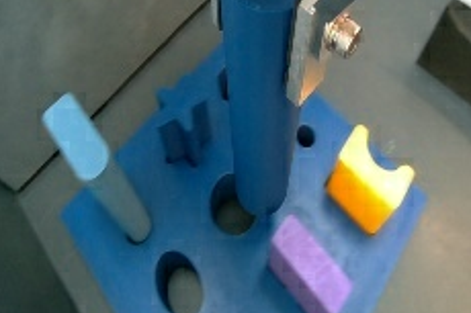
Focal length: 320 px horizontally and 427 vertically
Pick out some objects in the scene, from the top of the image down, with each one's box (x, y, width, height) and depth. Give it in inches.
1. blue cross-shaped block: [156, 51, 69, 115]; 10.0 in
2. yellow curved block: [326, 125, 88, 108]; 9.3 in

